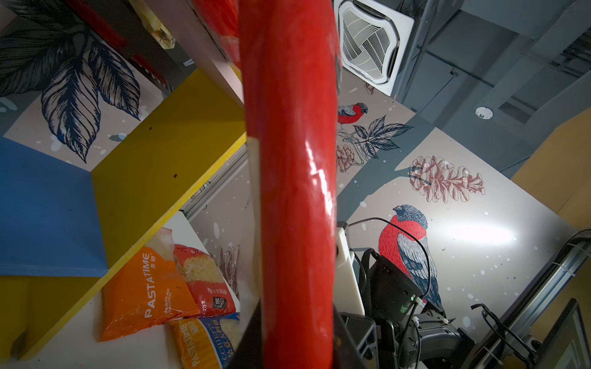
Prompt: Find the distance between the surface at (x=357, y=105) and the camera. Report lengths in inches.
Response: Depth: 35.0 in.

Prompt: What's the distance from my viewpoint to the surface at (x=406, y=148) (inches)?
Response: Roughly 31.2 in from the viewpoint.

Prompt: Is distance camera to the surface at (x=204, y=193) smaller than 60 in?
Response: Yes

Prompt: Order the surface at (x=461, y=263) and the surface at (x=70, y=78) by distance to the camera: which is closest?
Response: the surface at (x=70, y=78)

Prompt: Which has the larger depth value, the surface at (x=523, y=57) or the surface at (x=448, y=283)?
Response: My answer is the surface at (x=523, y=57).

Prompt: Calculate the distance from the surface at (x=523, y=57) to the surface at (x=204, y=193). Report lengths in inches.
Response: Roughly 92.4 in in a straight line.

